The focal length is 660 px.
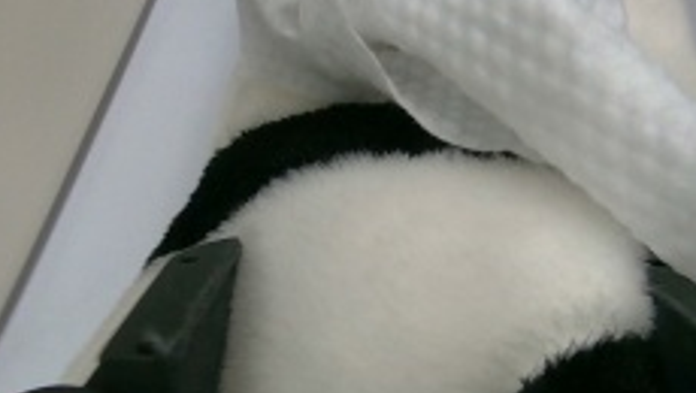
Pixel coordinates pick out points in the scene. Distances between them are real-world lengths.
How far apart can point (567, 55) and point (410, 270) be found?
47mm

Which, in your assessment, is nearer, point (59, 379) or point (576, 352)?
point (576, 352)

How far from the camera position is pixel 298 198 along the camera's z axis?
0.120 metres

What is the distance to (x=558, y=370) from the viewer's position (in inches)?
3.39

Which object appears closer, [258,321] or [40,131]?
[258,321]

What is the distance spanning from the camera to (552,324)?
8.8cm

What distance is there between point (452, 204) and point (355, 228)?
19 mm

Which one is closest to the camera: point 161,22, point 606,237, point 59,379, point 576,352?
point 576,352

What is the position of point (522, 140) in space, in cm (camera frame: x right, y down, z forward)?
(3.4, -1.1, 12.8)

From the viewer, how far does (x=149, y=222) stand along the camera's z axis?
0.254m

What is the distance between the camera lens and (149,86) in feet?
0.941

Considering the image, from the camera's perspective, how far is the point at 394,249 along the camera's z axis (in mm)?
119

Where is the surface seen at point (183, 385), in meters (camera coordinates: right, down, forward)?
(-0.018, 0.021, 0.072)

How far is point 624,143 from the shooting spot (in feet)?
0.380

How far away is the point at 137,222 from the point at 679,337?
213 mm

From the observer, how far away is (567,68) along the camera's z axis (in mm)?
117

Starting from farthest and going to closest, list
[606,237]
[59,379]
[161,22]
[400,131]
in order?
1. [161,22]
2. [59,379]
3. [400,131]
4. [606,237]

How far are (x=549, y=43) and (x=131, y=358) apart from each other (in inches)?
3.48

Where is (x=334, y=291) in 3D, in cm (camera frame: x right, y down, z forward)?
(-0.2, 1.5, 10.4)

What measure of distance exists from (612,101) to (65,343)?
0.202 metres

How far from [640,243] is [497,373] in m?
0.041

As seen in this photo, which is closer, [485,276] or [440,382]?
[440,382]

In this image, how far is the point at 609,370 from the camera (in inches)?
3.31
